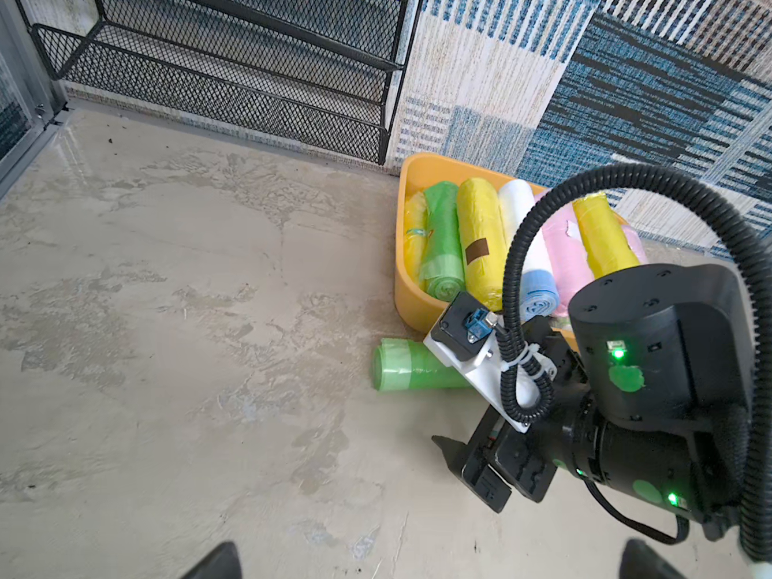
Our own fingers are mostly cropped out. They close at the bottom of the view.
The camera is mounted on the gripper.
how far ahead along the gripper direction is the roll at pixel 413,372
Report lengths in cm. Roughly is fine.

25 centimeters

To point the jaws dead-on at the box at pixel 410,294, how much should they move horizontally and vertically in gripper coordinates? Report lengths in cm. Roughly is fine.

Left: 2 centimeters; down: 5 centimeters

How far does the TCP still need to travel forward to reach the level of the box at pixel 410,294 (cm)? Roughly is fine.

30 centimeters

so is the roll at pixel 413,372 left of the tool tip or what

Yes

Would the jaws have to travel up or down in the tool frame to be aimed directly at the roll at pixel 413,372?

Down

